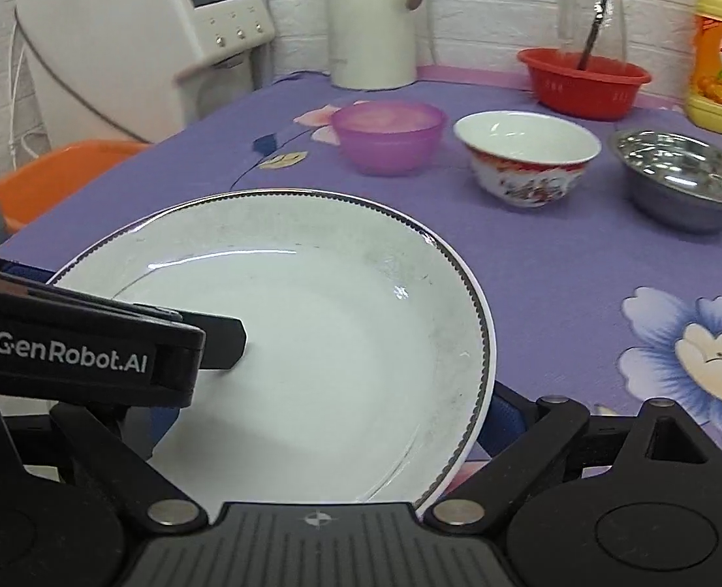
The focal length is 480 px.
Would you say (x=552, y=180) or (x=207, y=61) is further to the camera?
(x=207, y=61)

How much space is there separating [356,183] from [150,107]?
0.472 metres

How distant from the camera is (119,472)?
62 mm

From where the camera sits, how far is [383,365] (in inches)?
5.82

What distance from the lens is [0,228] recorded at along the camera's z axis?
0.430m

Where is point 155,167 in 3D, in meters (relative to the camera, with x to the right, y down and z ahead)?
(-0.203, -0.123, 0.439)

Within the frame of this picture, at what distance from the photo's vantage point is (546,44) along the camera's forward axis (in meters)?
0.626

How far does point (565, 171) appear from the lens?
0.298 m

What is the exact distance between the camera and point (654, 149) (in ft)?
1.160

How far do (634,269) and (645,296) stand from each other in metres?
0.028

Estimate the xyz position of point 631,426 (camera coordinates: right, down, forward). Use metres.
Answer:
(0.053, 0.026, 0.082)

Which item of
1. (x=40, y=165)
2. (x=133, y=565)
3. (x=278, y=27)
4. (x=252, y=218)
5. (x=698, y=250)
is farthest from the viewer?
(x=278, y=27)

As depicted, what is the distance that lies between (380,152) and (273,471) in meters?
0.290

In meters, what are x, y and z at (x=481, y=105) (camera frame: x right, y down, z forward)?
(0.152, -0.228, 0.558)

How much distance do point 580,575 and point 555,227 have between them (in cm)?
30.7

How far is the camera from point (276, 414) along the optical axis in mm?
144

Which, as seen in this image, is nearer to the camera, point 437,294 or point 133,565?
point 133,565

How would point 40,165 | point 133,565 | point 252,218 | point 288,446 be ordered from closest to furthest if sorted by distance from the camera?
point 133,565, point 288,446, point 252,218, point 40,165

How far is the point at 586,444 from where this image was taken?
0.082m

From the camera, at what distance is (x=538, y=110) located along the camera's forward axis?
54.1 cm

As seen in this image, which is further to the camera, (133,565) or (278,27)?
(278,27)

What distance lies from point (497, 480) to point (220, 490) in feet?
0.296

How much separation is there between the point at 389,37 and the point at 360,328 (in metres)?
0.565
